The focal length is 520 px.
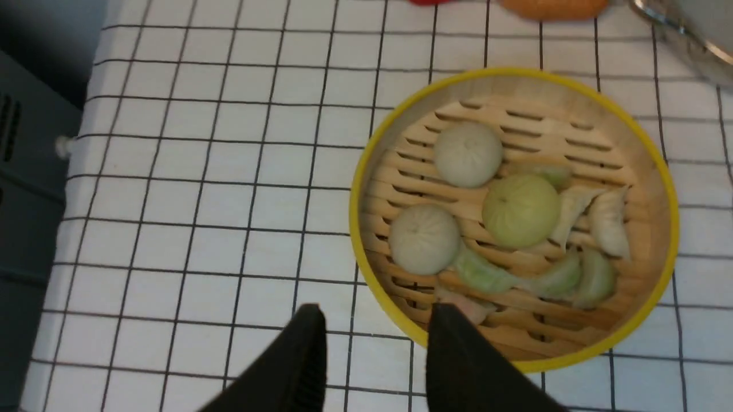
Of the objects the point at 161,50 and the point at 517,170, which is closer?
the point at 517,170

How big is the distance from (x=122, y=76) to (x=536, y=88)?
36.8cm

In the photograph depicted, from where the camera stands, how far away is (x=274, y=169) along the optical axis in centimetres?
43.8

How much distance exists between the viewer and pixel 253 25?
0.49m

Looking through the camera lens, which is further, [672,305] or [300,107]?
[300,107]

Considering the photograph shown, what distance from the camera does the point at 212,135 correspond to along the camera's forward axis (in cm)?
45.4

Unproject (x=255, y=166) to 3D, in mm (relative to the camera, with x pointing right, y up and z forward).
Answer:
(-97, 40, 441)

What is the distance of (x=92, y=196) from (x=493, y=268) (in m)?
0.34

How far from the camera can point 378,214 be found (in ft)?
1.28

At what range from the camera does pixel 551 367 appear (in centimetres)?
31.0

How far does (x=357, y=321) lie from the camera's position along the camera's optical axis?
1.291 feet

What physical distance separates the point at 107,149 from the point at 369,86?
239mm

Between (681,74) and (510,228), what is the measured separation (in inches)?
8.58

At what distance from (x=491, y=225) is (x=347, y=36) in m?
0.23

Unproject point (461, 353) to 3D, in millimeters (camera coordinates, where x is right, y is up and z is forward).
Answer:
(16, -25, 91)

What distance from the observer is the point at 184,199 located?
0.44 m

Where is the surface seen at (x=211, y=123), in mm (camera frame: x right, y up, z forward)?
(-139, 78, 458)

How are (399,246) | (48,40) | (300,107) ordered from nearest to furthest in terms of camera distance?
(399,246) < (300,107) < (48,40)

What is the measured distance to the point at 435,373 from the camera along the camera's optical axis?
4.29 inches

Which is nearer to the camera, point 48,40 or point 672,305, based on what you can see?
point 672,305

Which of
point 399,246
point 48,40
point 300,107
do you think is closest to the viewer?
point 399,246

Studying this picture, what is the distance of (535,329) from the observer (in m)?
0.35

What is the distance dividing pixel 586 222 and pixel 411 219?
4.95 inches
